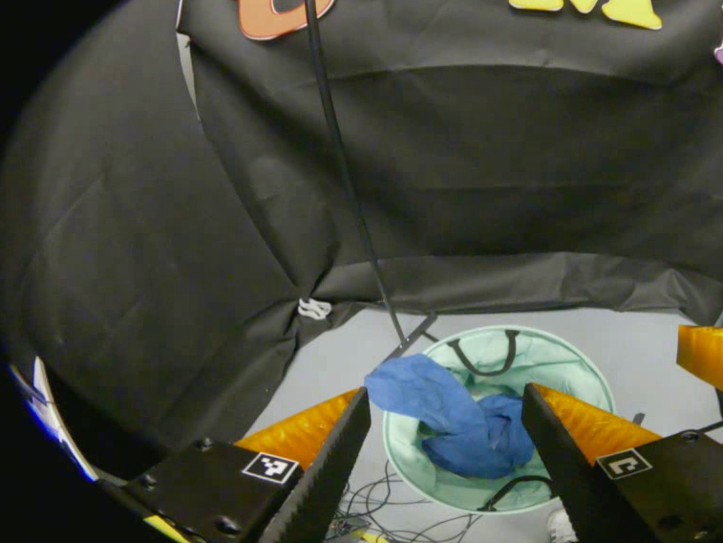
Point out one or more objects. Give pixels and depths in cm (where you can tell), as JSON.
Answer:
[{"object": "floor", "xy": [659, 352], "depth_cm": 57.7}, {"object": "round hamper", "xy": [573, 361]}]

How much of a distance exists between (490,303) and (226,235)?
2.642ft

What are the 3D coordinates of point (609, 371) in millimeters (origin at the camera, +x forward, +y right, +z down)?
(640, 710, 361)

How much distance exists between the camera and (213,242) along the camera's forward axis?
2.645 ft

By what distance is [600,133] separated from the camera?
0.41 metres

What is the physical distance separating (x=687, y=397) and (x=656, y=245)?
580mm

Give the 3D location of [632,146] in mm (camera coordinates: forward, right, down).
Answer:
(390, 535, -303)

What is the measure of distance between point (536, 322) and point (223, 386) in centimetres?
117.9

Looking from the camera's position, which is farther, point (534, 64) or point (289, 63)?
point (289, 63)

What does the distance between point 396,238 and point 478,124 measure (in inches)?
15.95

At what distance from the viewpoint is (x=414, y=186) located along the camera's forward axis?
26.16 inches

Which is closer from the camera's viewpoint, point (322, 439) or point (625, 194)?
point (322, 439)

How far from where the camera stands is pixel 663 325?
0.61m

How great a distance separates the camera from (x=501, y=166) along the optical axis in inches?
21.90

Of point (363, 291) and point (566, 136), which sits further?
point (363, 291)

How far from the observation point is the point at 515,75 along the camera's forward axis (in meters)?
0.39

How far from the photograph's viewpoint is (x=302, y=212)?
846 millimetres

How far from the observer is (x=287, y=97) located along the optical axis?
579 mm
